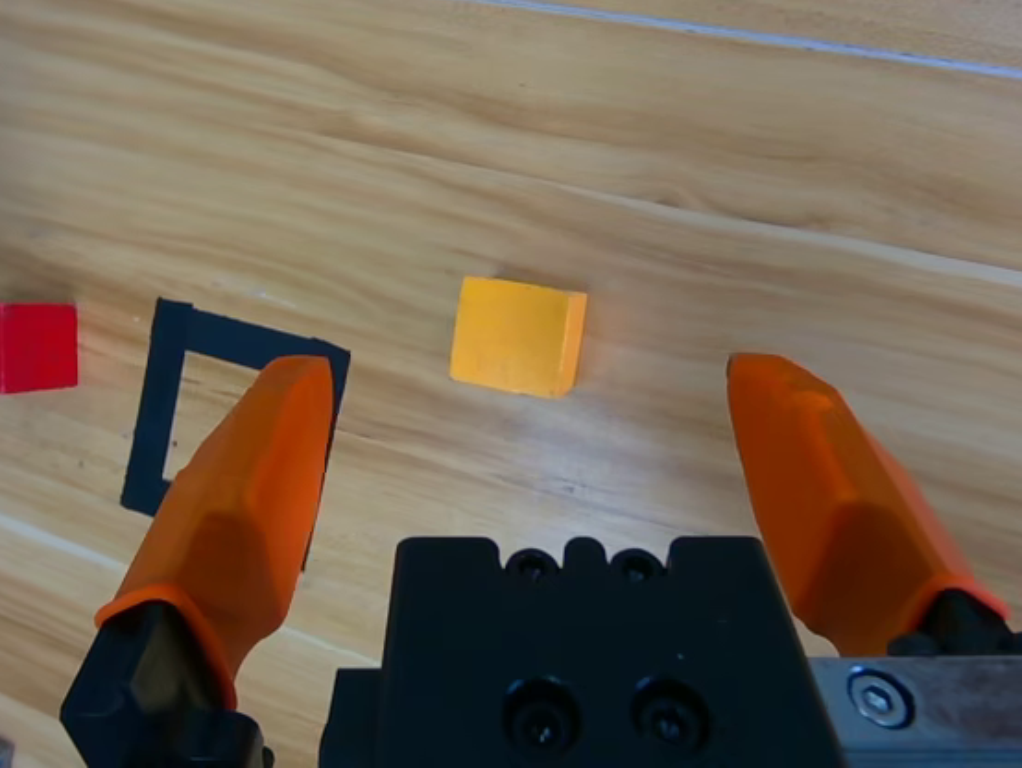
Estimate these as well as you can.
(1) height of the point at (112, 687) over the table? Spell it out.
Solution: Twenty-three centimetres
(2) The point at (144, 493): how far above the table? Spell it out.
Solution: Zero centimetres
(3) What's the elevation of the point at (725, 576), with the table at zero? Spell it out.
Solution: Twenty-one centimetres
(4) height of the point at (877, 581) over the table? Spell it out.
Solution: Eighteen centimetres
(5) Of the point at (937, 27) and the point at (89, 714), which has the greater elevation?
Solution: The point at (89, 714)
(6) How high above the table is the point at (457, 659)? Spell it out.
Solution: Twenty-two centimetres
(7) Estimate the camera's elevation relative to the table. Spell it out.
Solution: Twenty-nine centimetres
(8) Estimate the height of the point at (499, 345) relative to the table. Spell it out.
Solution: Four centimetres
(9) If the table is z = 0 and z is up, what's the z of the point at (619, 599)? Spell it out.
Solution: Twenty-one centimetres
